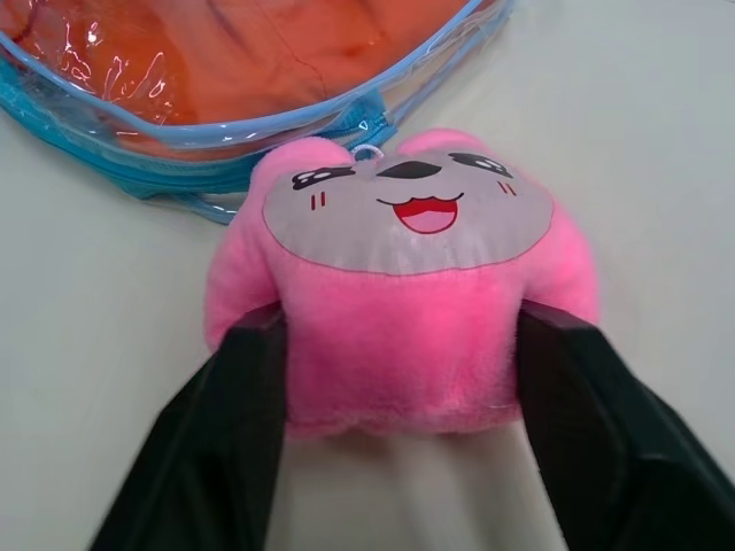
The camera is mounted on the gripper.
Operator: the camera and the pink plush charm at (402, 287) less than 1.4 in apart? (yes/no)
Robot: no
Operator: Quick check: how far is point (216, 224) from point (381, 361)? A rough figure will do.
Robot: 4 in
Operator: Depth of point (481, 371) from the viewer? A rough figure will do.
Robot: 3 in
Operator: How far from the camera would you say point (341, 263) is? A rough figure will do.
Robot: 3 in
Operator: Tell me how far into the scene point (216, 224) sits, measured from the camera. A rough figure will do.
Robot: 6 in
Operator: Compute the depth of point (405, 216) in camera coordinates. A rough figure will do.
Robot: 3 in
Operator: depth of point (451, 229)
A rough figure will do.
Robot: 3 in
